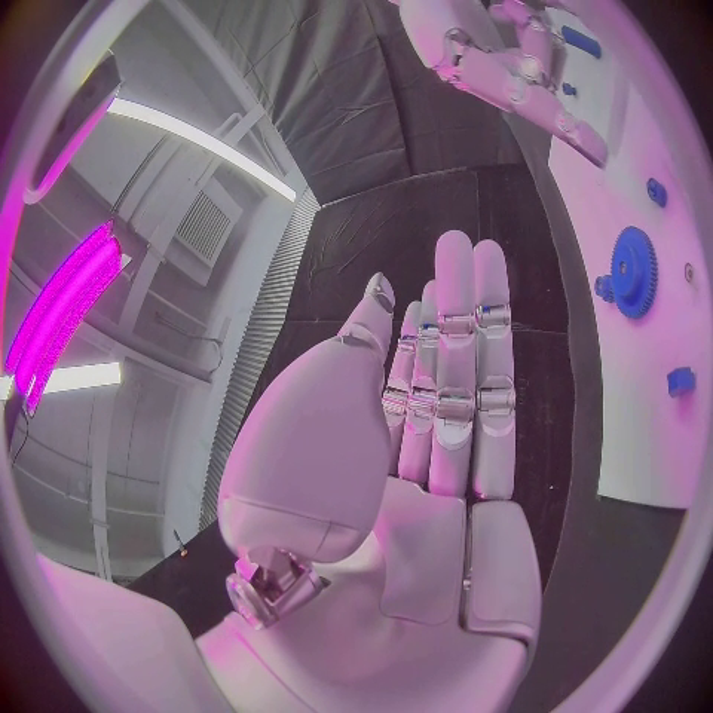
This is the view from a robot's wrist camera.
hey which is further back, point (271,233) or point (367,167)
Point (271,233)

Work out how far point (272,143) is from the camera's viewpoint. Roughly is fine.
1.8 m

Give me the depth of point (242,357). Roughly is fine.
1.4 m

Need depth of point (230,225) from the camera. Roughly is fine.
1.9 m

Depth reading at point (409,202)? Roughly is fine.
1.0 m

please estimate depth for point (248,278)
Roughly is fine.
1.7 m

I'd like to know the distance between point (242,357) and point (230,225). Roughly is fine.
1.5 m

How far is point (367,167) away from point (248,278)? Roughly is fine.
1.4 m

